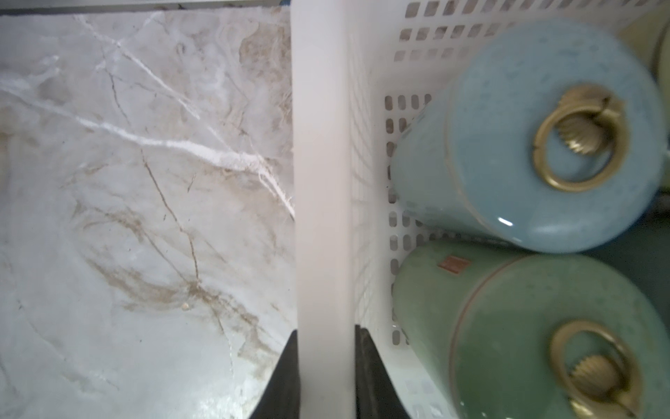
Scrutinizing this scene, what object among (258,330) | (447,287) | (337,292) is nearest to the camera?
(337,292)

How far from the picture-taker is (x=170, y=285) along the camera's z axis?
0.17m

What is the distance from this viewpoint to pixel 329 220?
7.1 cm

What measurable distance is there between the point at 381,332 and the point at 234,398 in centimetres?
11.9

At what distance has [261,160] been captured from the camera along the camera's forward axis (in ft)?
0.57

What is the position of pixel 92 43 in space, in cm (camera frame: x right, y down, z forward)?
(-17.9, -11.6, 17.6)

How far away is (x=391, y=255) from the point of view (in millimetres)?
169

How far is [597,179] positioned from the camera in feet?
0.24

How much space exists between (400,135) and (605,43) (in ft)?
0.33

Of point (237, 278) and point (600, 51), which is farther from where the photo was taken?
point (237, 278)

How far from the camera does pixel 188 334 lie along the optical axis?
0.17 metres

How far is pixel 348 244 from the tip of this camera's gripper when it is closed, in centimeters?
4.7

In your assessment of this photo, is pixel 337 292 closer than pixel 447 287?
Yes

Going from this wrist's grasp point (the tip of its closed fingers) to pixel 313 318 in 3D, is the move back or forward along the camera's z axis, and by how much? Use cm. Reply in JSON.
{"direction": "back", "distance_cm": 2.5}

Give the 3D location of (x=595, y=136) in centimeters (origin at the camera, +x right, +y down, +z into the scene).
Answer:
(8.2, -2.1, 7.3)

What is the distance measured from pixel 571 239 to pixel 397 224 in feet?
0.32

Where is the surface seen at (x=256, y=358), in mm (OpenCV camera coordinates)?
(-55, 103, 174)

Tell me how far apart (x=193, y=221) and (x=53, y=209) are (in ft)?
0.35

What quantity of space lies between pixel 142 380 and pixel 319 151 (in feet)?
0.72

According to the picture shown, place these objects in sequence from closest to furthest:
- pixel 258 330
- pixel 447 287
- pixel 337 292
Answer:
pixel 337 292 < pixel 447 287 < pixel 258 330

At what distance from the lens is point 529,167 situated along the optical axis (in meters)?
0.08

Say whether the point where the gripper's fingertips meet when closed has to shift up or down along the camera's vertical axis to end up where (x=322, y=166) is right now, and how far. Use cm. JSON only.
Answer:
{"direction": "up", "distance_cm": 6.3}

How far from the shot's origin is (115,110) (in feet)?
0.58

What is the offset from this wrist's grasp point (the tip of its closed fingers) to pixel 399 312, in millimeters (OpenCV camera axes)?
(43, 11, 53)

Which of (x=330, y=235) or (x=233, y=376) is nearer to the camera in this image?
(x=330, y=235)

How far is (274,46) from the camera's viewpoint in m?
0.17
